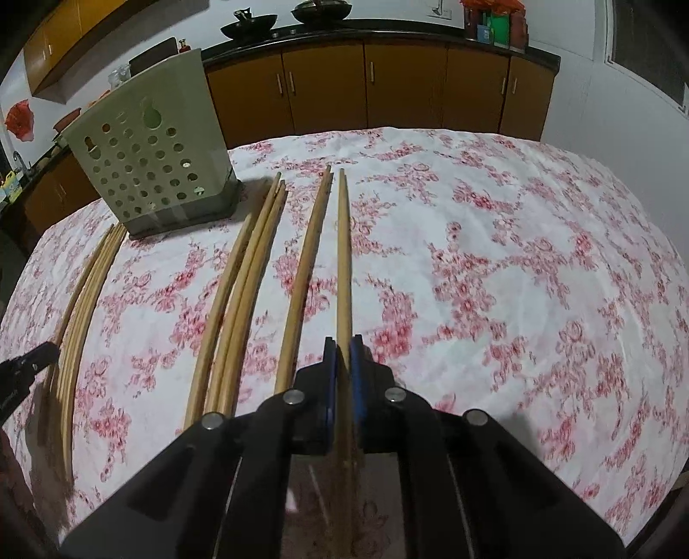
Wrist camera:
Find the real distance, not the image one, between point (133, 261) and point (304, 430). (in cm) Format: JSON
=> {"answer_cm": 22.6}
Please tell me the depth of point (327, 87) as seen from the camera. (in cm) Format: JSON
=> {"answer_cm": 102.3}
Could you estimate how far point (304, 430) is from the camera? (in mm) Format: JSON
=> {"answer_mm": 68}
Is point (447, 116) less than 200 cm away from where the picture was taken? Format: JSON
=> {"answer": true}
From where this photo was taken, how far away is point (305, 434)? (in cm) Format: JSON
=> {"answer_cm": 6.6}
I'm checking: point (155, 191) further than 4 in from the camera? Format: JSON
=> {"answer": true}
